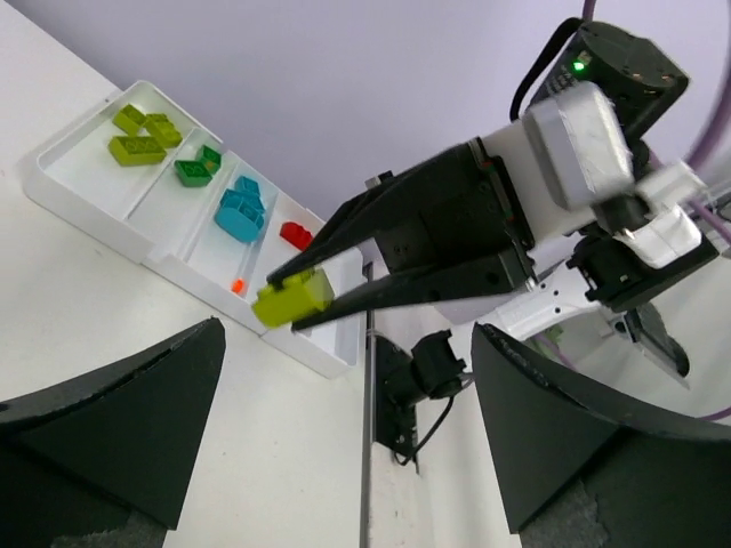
further back: the point at (671, 499) or the point at (244, 494):
point at (244, 494)
further back: the point at (24, 144) or the point at (671, 370):
point at (671, 370)
further back: the point at (97, 386) or the point at (304, 434):
point at (304, 434)
the point at (186, 222) camera depth (cm):
58.7
